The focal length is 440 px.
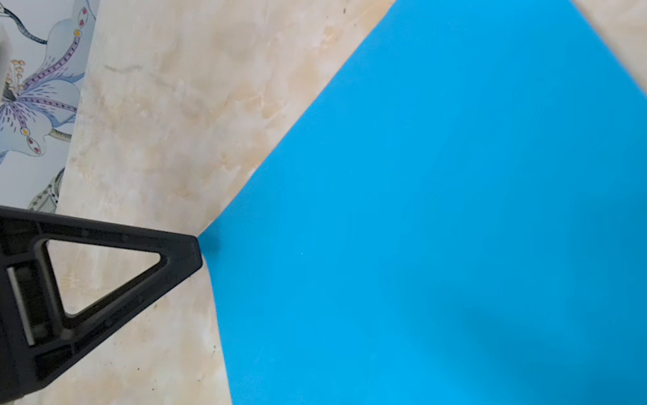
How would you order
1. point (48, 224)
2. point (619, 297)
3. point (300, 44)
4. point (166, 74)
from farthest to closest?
1. point (166, 74)
2. point (300, 44)
3. point (48, 224)
4. point (619, 297)

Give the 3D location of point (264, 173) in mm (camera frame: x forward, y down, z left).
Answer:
(211, -12, 25)

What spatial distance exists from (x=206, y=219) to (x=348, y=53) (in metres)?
0.118

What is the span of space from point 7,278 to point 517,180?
0.530 feet

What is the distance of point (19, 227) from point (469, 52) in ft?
0.518

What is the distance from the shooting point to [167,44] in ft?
1.105

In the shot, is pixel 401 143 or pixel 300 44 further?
pixel 300 44

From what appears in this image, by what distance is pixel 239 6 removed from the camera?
0.866ft

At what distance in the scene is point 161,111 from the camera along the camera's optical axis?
32.6 cm

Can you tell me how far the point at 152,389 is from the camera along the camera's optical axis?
26.2 centimetres

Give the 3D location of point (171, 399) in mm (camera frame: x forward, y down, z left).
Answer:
(243, 101, 82)

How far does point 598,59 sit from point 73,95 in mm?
541

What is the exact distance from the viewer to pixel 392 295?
0.139 meters

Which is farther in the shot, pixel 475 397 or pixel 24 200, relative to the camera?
pixel 24 200

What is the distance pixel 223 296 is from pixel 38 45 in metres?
0.409

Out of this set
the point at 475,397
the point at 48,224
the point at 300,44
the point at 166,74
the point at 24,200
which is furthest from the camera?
the point at 24,200

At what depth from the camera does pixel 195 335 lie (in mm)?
235

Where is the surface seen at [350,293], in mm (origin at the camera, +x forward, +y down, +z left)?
(153, 30, -10)

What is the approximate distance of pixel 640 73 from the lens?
96mm

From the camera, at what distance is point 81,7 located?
1.689ft

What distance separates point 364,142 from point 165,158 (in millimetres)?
181

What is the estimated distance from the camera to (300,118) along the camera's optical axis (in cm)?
19.8
